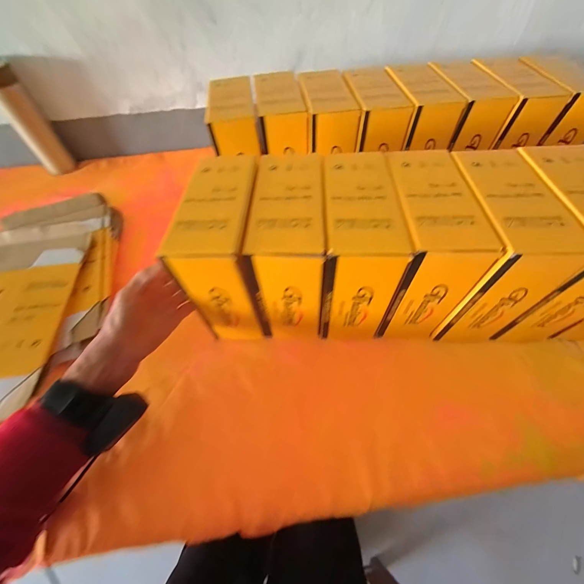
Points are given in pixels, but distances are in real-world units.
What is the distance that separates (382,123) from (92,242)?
21.60 inches

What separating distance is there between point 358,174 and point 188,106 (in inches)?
24.42

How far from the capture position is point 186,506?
11.99 inches

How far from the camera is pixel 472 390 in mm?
363

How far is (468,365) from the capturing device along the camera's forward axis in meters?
0.380

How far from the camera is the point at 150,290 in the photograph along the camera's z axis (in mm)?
329

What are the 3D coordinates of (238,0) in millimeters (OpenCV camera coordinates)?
(-112, -609, 562)

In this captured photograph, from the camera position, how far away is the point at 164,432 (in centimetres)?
34.2

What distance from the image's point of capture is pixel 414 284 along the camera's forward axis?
294 millimetres

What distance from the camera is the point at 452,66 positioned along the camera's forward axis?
522 millimetres

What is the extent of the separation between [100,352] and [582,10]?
1252 millimetres

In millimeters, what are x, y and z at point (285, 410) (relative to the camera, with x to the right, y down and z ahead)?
(-8, 158, 358)

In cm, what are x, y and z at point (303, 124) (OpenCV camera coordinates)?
(2.0, -28.1, 45.0)

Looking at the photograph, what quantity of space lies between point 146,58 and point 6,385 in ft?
2.351

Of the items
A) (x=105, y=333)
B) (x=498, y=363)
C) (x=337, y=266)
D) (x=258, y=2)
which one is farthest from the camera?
(x=258, y=2)

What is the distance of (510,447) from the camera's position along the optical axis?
0.317m

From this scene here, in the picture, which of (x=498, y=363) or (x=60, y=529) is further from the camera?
(x=498, y=363)

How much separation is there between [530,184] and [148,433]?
54.0cm

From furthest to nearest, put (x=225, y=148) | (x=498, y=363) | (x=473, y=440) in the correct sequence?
(x=225, y=148), (x=498, y=363), (x=473, y=440)

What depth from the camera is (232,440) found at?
340 millimetres

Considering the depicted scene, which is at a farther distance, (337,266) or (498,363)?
(498,363)

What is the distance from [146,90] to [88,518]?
33.98 inches

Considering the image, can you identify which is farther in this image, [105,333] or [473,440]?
[473,440]
